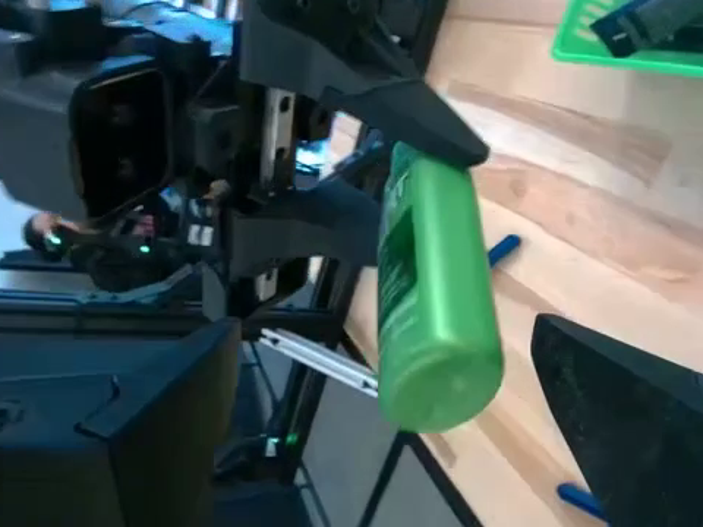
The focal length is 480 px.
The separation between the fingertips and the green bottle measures 0.015 meters.
